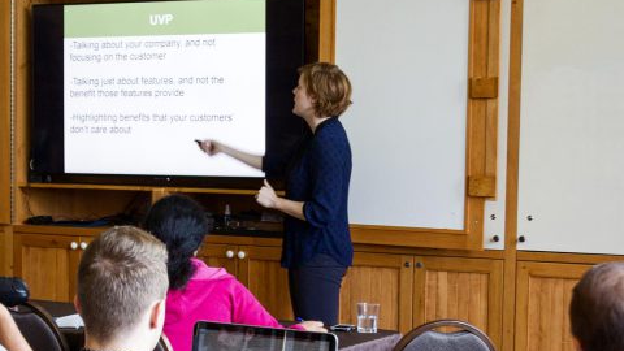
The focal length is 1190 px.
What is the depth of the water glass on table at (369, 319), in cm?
389.6
